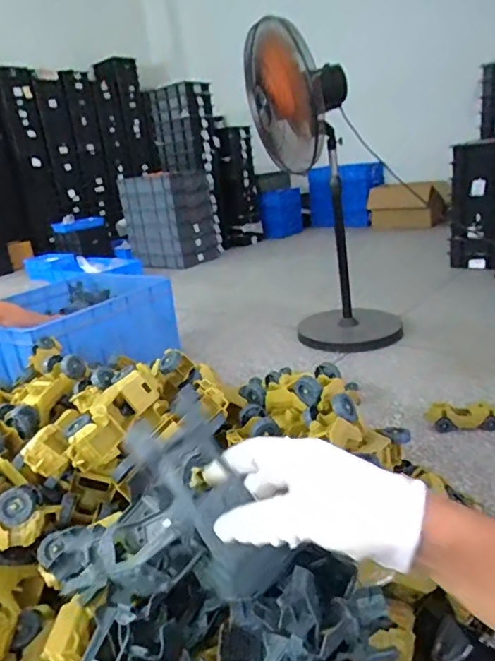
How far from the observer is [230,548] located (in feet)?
1.003

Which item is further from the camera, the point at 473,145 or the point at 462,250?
the point at 462,250

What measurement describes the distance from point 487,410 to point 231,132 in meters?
2.175

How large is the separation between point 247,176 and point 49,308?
157.5 cm

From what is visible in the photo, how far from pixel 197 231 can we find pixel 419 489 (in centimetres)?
267.3

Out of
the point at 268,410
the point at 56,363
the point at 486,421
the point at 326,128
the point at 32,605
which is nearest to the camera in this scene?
the point at 32,605

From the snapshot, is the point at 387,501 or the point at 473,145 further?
the point at 473,145

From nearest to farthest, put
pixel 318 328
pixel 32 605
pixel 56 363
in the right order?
1. pixel 32 605
2. pixel 56 363
3. pixel 318 328

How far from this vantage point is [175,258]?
288.5 centimetres

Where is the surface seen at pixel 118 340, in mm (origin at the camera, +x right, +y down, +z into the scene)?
(-397, 31, 1473)

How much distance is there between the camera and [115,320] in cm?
145.0

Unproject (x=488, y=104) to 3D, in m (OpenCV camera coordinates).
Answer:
(0.744, -0.698, 1.482)

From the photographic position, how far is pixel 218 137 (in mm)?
2734

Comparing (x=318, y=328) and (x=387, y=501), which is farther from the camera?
(x=318, y=328)

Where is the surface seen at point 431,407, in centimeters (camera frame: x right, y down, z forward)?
(43.7, 18.2, 114.2)

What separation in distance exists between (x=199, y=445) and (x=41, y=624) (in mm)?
330

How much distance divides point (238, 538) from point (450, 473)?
0.843m

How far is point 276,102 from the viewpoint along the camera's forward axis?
4.500 feet

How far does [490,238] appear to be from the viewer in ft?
5.155

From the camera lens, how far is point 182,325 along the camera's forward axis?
1.879m

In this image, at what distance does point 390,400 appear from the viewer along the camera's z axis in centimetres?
125.1

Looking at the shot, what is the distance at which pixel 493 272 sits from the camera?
164.1 cm

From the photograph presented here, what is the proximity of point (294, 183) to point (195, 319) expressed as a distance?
1.330 metres
